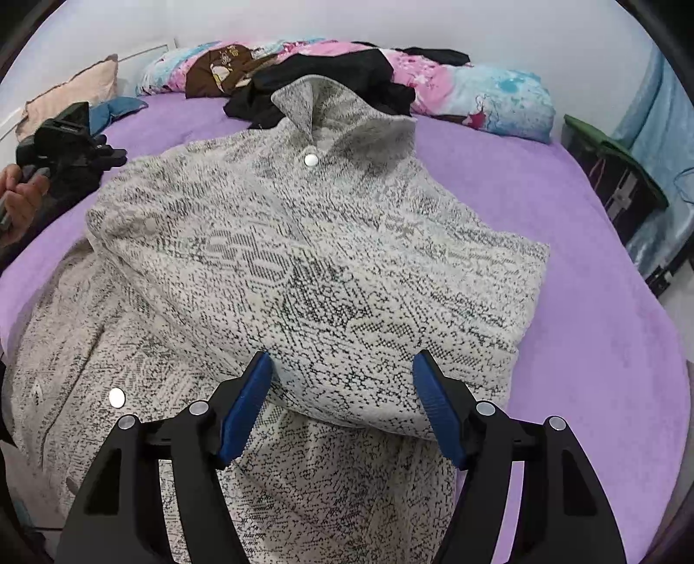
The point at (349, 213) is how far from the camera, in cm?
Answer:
about 21.4 cm
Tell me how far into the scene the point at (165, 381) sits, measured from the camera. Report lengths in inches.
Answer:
about 6.3 in
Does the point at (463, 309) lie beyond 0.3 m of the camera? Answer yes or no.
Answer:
no
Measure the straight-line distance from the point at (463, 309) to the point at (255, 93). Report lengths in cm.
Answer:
about 63.1 cm
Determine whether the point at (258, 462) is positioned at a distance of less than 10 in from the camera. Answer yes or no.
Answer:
yes
